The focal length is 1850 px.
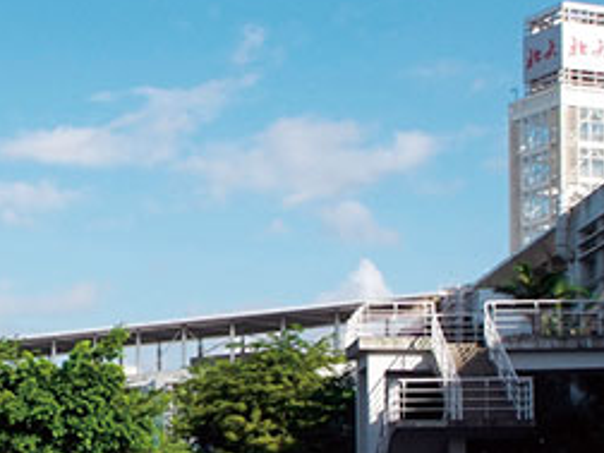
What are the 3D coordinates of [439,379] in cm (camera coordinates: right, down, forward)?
(269, 303, 3730)

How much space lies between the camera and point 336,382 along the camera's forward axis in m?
55.3

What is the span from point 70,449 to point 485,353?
37.9 ft

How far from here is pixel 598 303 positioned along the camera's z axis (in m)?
39.3

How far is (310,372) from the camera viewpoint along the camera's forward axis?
53955 millimetres

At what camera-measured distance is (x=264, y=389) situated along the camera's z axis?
53.3 meters

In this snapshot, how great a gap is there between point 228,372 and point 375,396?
15.0 metres

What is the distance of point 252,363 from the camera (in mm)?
54365

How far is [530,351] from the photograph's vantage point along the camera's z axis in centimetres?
3818

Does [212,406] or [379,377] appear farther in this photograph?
[212,406]

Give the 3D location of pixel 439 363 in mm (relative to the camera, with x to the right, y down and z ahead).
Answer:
(2696, 2706, 37361)

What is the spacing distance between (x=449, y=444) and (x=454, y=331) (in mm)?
4765

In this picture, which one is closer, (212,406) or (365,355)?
(365,355)

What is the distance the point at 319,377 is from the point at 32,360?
1099 centimetres

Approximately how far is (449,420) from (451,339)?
6.89 m

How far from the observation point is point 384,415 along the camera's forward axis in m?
39.1

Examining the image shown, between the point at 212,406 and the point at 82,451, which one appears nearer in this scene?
the point at 82,451

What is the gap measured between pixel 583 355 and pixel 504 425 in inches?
134

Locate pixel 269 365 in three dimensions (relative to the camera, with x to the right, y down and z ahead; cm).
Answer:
(-94, 403, 5408)

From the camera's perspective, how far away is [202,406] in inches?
2137

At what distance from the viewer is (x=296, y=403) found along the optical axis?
175 ft
